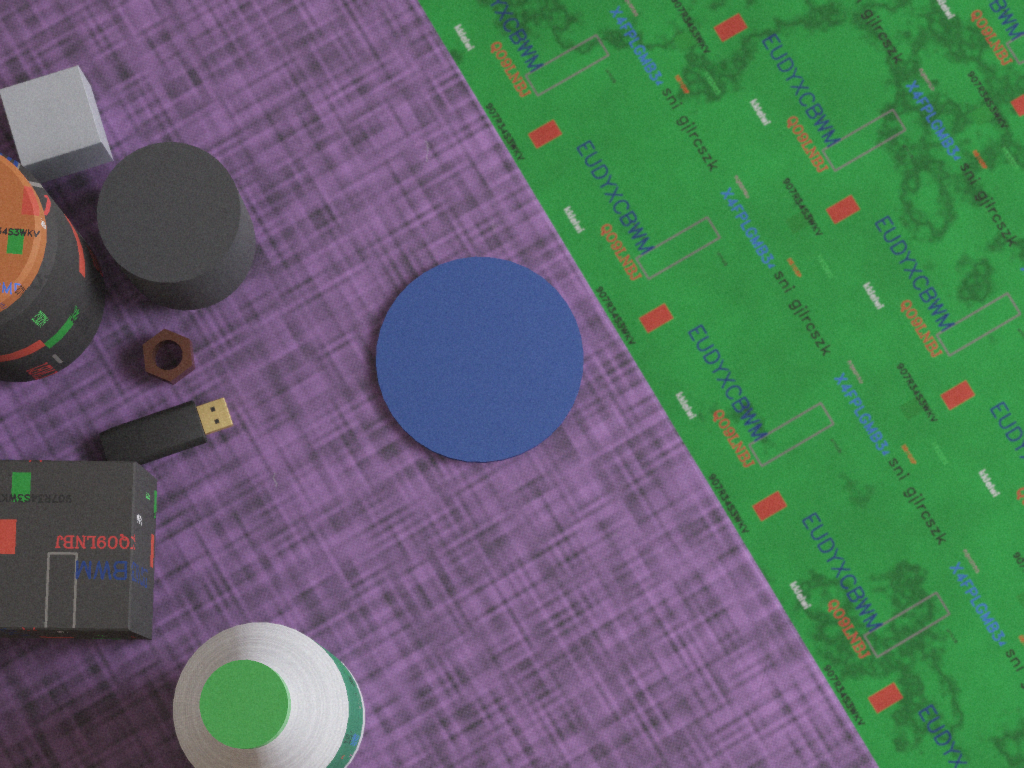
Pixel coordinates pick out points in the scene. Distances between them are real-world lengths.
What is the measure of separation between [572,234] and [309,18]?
2.827ft

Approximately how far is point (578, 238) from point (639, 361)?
10.1 centimetres

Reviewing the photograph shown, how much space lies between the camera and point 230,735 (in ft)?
3.024

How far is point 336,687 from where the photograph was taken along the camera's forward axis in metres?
0.975

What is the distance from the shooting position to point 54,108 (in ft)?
3.630

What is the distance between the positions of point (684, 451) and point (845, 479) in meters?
0.869

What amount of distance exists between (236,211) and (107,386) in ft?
0.343

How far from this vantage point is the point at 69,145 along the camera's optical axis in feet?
3.623

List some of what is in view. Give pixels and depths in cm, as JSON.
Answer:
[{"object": "block", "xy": [56, 124], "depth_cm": 110.6}, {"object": "bottle", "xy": [267, 702], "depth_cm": 92.3}]

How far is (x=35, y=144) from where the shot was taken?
110.4 cm

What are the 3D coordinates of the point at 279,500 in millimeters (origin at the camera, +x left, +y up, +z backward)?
(95, -48, -1117)

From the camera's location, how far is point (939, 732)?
1.944 m

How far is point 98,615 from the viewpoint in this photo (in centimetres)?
104.5

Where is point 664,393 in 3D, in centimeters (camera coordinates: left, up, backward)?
(-11.1, -0.7, -198.0)

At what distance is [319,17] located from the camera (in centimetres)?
114.7

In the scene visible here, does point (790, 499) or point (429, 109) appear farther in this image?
point (790, 499)

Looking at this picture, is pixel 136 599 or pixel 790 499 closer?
pixel 136 599
